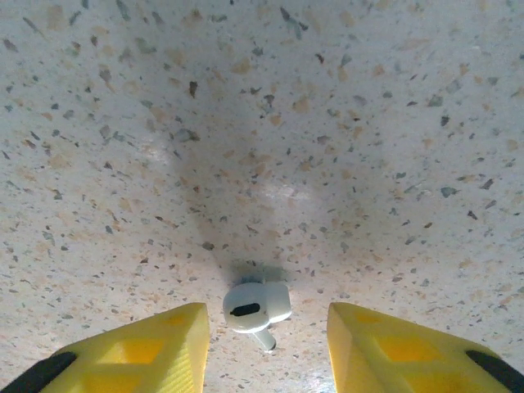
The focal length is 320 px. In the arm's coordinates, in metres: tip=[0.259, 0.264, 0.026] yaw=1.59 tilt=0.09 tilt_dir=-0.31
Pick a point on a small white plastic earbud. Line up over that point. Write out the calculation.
Small white plastic earbud: at (254, 304)
Spot straight below the gripper: (268, 309)
Offset right in the picture ~ -0.004 m
Offset up in the picture ~ 0.001 m
Picture right, in the arm's axes = (cos(yaw), sin(yaw)) = (cos(1.59), sin(1.59)) = (-0.019, 1.000)
Picture up, in the arm's axes = (-sin(yaw), cos(yaw)) = (-1.000, -0.019)
Move = offset right * picture right + offset up * picture up = -0.004 * (-0.019, 1.000) + 0.001 * (-1.000, -0.019) = (-0.001, -0.004) m
Target = tip + move = (0.259, 0.264) + (-0.001, -0.004) = (0.258, 0.260) m
Distance to move = sqrt((-0.001)**2 + (-0.004)**2) = 0.004 m
Lined up before moving (within 0.02 m)? 0.004 < 0.02, so yes
